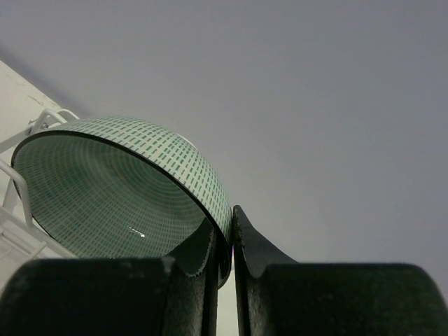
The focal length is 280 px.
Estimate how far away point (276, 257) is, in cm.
7.9
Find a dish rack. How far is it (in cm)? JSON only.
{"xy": [25, 243], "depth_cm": 32.7}
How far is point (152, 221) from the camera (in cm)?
18.0
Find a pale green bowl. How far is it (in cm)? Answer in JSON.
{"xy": [120, 187], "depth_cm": 17.2}
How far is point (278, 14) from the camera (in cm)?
29.1
